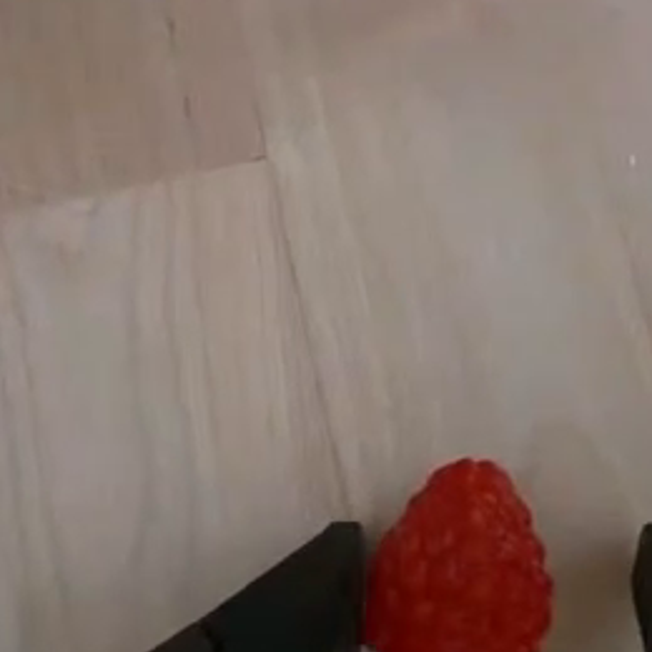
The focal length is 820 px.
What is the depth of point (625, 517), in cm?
9.8
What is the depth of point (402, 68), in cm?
10.0
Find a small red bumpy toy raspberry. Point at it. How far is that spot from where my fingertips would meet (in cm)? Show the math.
Where the fingertips would meet: at (488, 563), depth ≈ 11.0 cm
Small red bumpy toy raspberry: at (460, 580), depth ≈ 8.8 cm
Forward = object depth - fingertip depth = 8.8 - 11.0 = -2.2 cm
Right of the fingertips ≈ -0.5 cm
Down from the fingertips ≈ -0.2 cm
Straight-line distance = sqrt(forward^2 + right^2 + down^2) = sqrt((-2.2)^2 + (-0.5)^2 + (-0.2)^2) = 2.3 cm
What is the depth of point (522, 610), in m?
0.089
